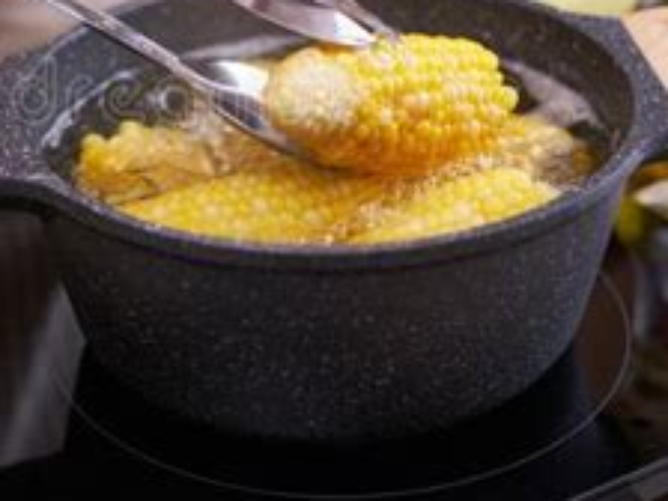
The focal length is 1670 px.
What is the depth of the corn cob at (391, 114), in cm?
67.2
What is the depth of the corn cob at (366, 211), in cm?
66.7
